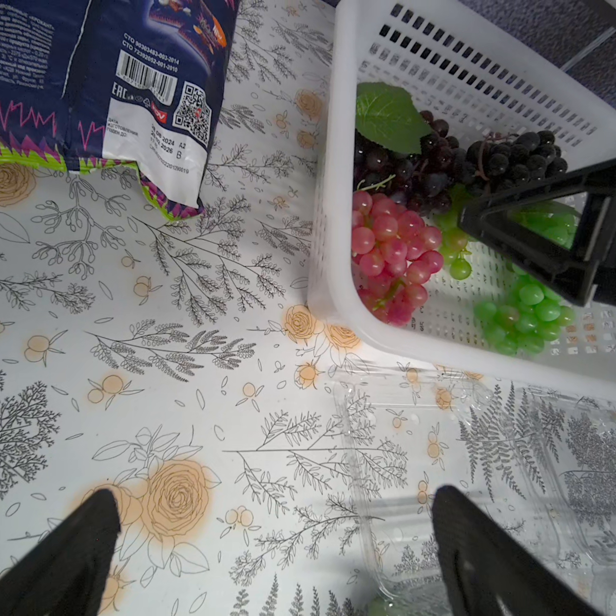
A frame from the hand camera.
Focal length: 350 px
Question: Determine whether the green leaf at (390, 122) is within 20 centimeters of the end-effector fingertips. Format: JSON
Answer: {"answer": false}

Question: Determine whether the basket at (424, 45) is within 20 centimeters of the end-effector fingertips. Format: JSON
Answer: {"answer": false}

